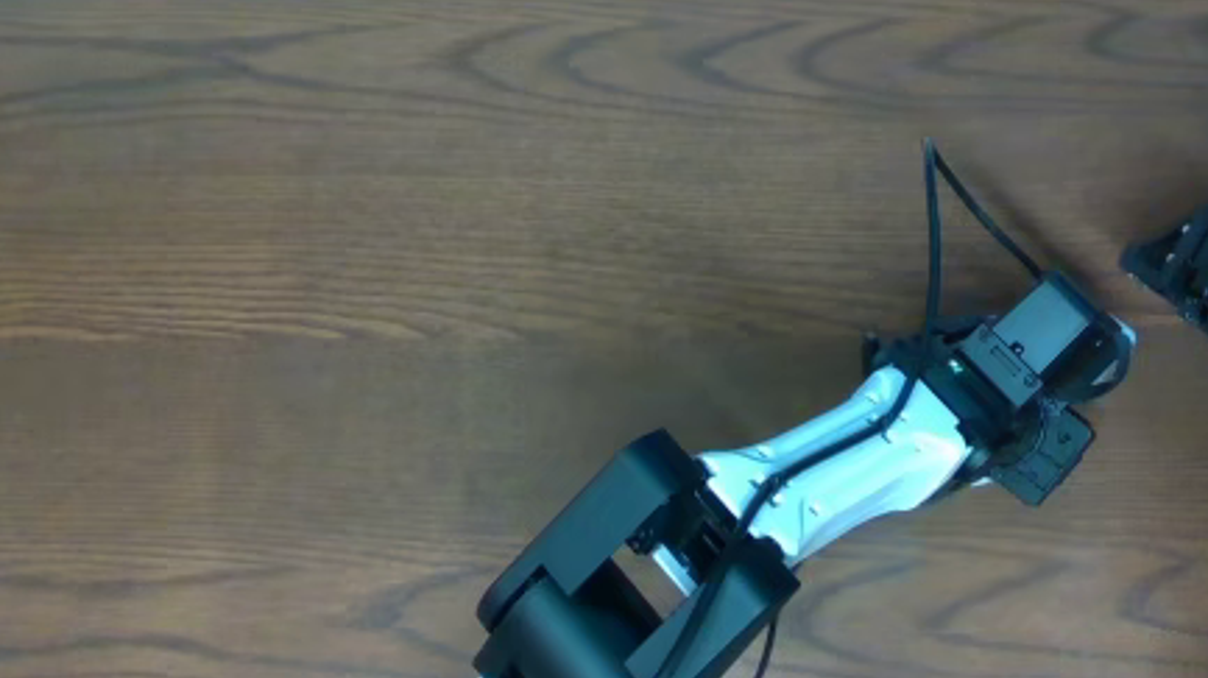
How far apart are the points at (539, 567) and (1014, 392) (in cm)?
31.3
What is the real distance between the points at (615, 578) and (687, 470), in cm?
6.3
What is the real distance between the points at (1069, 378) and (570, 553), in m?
0.35
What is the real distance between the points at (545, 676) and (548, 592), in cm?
3.5
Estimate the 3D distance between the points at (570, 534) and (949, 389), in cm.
23.7
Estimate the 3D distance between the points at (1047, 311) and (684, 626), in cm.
31.5
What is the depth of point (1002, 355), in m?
0.72
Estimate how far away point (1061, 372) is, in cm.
73.0
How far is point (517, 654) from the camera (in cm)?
54.1
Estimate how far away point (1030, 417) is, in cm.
78.2
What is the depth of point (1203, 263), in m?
0.78
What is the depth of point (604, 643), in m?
0.53
